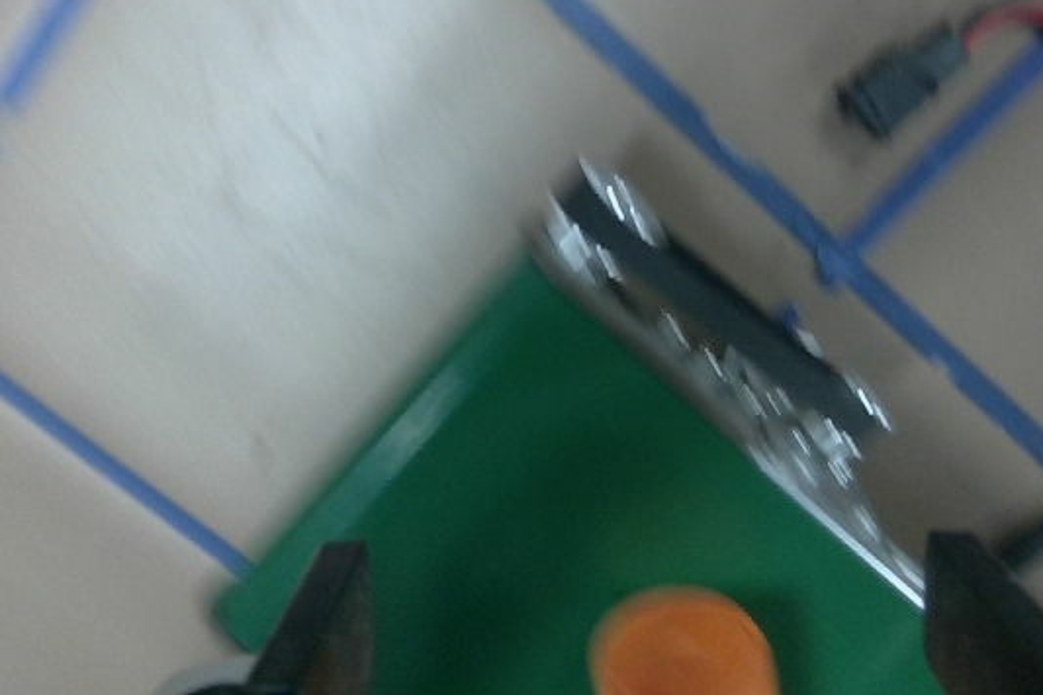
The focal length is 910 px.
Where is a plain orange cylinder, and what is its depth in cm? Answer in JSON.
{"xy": [670, 643], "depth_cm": 27.8}
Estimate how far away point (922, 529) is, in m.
0.338
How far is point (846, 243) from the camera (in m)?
0.308
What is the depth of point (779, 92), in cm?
29.4
